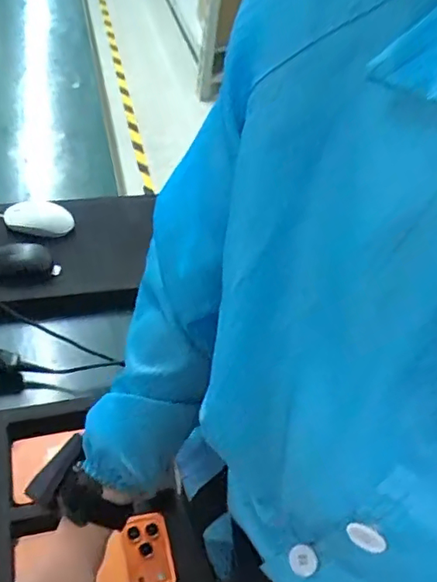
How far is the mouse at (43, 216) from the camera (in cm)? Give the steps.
Edge pixels: (2, 214), (75, 226)
True size ≈ 11.9 cm
Size in pixels = √((75 − 2)² + (226 − 214)²) = 74 px
Focal length ≈ 520 px
Depth = focal length × true size ÷ size in pixels = 520 × 11.9 ÷ 74 = 83.6 cm
